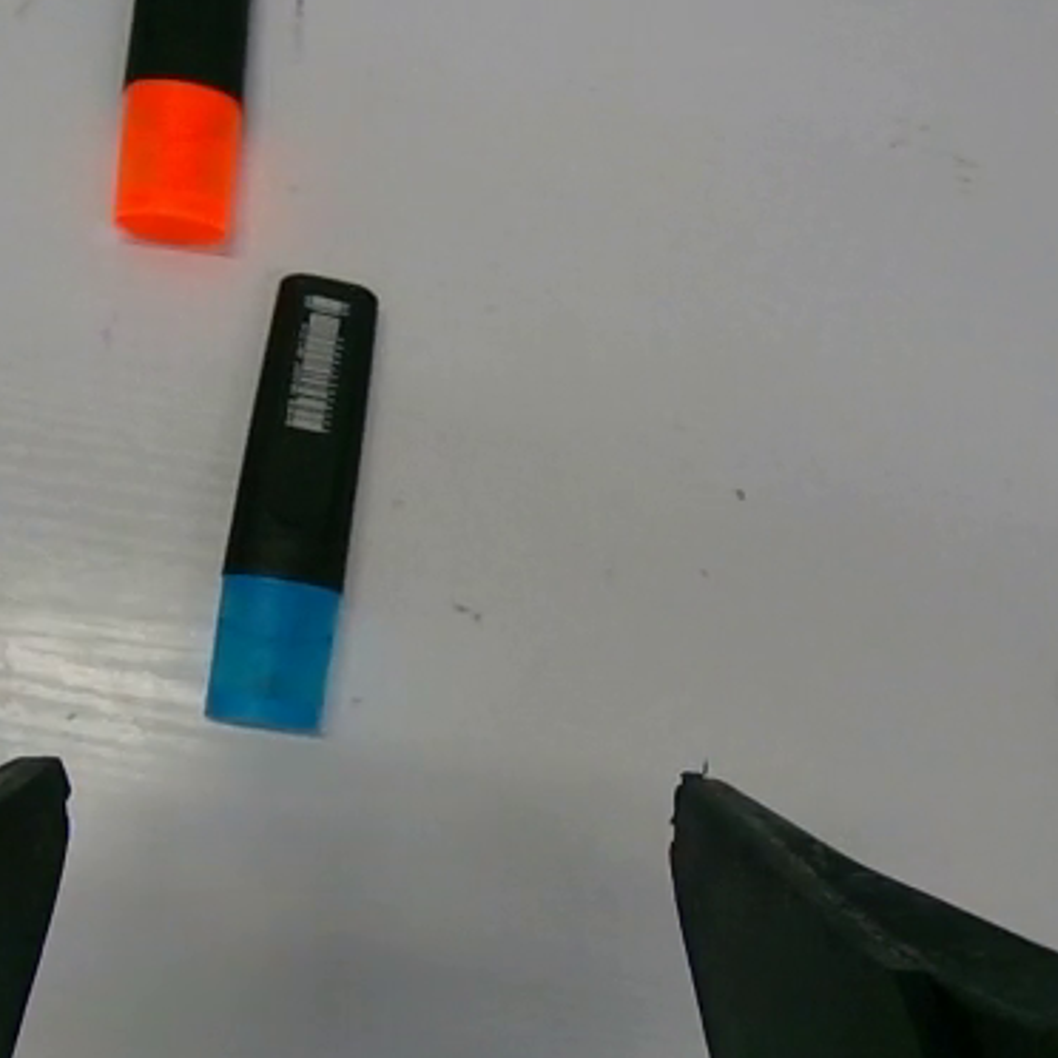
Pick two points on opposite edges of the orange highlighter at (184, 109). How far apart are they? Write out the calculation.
True size ≈ 2.6 cm
Opposite edges: (123, 104), (239, 114)
Size in pixels = √((239 - 123)² + (114 - 104)²) = 116 px
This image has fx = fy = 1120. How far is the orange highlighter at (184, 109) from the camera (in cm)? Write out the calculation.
Depth = focal length × true size / size in pixels = 1120 × 2.6 / 116 = 25.1 cm
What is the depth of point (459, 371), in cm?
27.2
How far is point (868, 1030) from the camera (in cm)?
8.4
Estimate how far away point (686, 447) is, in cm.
28.0
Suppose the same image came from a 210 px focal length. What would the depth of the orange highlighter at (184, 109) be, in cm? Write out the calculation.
Depth = focal length × true size / size in pixels = 210 × 2.6 / 116 = 4.7 cm
